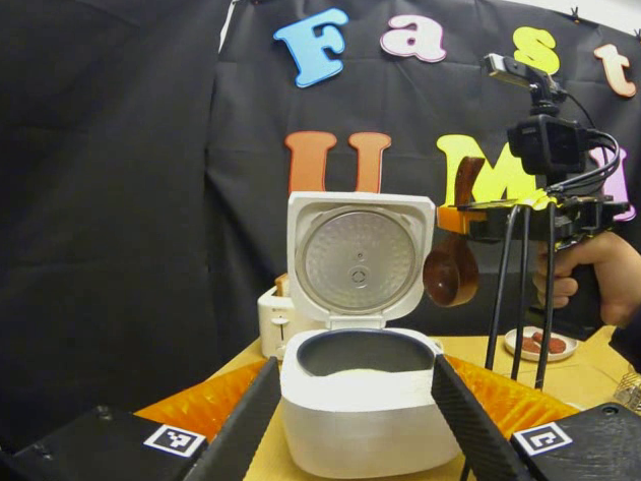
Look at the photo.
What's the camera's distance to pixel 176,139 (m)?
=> It's roughly 0.840 m from the lens.
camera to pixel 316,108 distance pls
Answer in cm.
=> That's 91.8 cm.
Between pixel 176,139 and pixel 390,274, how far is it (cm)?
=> It comes to 74.7 cm.
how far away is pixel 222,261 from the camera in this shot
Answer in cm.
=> Roughly 97.8 cm.
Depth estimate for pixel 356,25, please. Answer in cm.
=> 86.4 cm or so.
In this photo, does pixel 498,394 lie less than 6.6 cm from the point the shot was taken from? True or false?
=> False.
